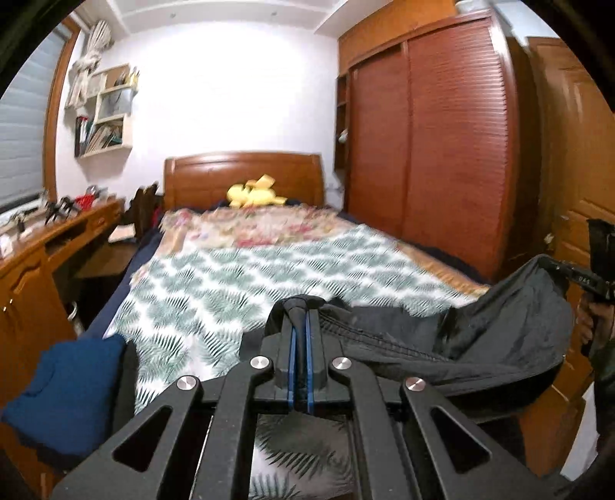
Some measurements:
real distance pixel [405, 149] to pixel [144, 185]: 195.8 centimeters.
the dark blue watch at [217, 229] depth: Not found.
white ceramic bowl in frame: No.
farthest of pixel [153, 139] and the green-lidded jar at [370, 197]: Not in view.
